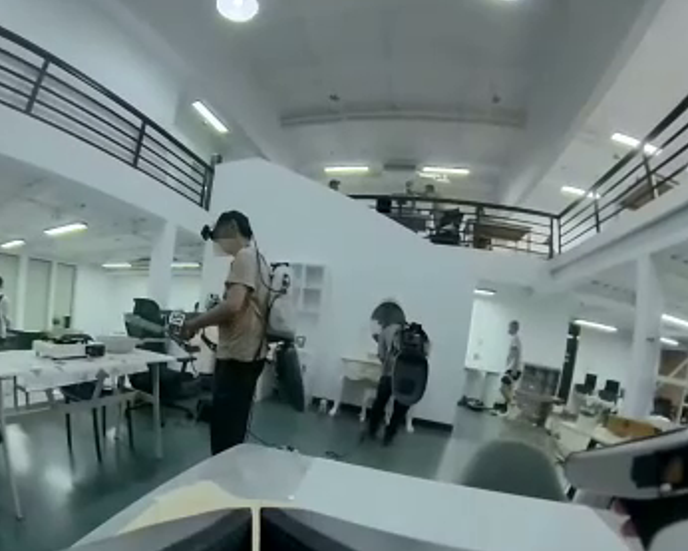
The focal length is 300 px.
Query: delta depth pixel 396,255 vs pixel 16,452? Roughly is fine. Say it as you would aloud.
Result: eleven feet
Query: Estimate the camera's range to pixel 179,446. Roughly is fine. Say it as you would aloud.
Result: six feet
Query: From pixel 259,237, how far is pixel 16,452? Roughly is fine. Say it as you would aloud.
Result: thirteen feet
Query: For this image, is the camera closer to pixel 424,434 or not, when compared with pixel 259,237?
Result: yes
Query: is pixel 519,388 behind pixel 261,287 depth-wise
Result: yes
